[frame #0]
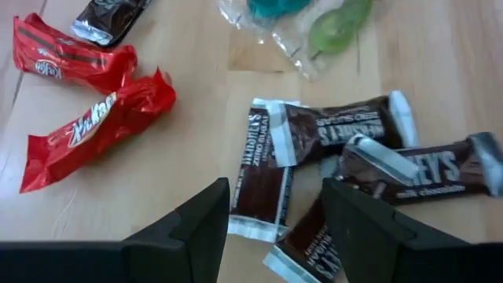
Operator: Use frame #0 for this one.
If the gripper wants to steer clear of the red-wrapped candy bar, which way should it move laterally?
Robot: Right.
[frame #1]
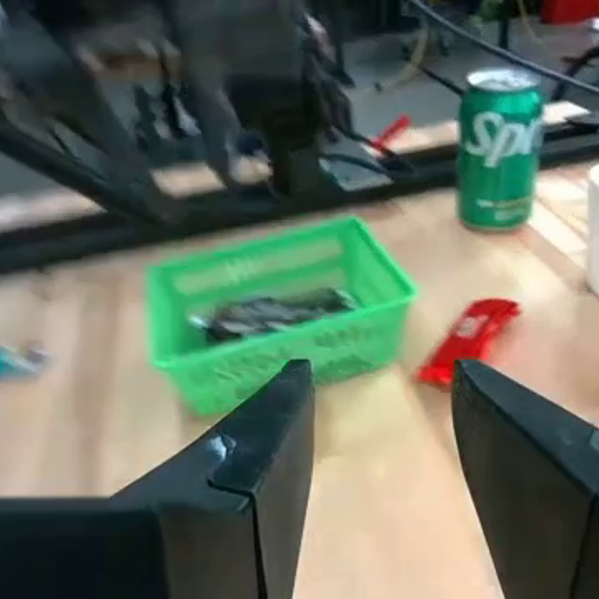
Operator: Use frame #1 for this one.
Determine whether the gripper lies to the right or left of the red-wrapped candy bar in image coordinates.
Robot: Left.
